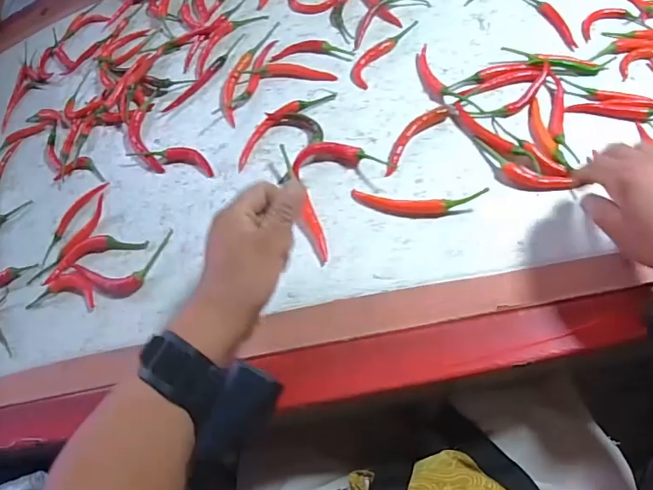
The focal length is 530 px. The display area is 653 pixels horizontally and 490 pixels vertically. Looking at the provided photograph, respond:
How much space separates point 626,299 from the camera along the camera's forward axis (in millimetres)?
359

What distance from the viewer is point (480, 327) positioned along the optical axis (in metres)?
0.373

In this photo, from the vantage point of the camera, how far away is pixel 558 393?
17.61 inches

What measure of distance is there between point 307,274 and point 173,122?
24.2 cm

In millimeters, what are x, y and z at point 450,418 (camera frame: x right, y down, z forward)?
(111, 159, 451)

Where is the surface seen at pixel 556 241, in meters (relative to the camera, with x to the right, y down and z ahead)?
(0.185, -0.006, 0.398)

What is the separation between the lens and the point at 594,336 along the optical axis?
346mm

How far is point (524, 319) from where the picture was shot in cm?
36.8

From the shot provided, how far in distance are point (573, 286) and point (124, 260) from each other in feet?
1.321

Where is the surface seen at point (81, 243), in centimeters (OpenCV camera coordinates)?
(-25.1, -1.0, 49.3)

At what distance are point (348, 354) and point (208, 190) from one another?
21.5 centimetres

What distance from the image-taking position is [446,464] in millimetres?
384

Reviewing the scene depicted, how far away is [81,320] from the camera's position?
1.523 ft

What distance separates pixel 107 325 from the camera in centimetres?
45.5

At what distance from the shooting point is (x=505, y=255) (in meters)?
0.401
